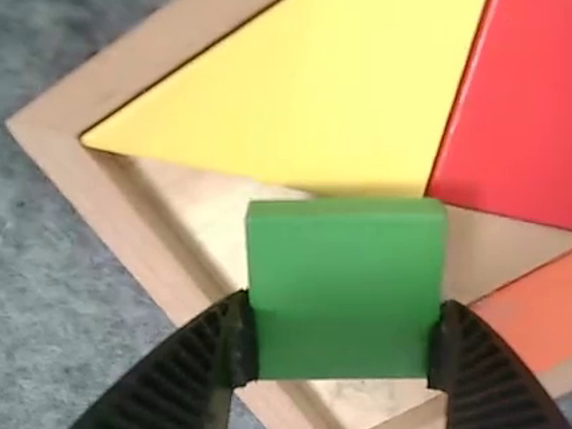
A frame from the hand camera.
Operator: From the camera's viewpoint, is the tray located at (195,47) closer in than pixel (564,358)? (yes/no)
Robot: Yes
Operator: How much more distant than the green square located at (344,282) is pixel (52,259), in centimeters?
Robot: About 2.8 cm
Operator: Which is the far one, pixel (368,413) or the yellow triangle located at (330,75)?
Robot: Pixel (368,413)
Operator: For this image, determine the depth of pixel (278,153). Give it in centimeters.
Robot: About 11.9 cm
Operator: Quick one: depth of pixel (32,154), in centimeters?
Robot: About 12.2 cm
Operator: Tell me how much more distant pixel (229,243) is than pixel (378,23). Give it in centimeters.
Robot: About 2.7 cm
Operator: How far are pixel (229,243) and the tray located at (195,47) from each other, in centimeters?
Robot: About 4.4 cm
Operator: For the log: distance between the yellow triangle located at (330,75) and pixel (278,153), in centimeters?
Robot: About 1.8 cm
